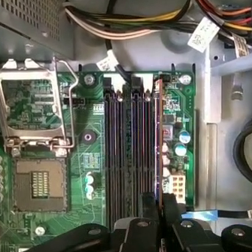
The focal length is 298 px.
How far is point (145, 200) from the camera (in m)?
0.150
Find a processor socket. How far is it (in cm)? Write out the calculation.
Position in the image: (36, 186)
Edges: (15, 185), (66, 185)
Span in pixels = 66 - 15 = 51 px
True span ≈ 3.9 cm
Distance from the camera = focal length · true span / span in pixels = 298 · 3.9 / 51 = 22.8 cm
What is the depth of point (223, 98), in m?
0.236
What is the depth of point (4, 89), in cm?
21.2
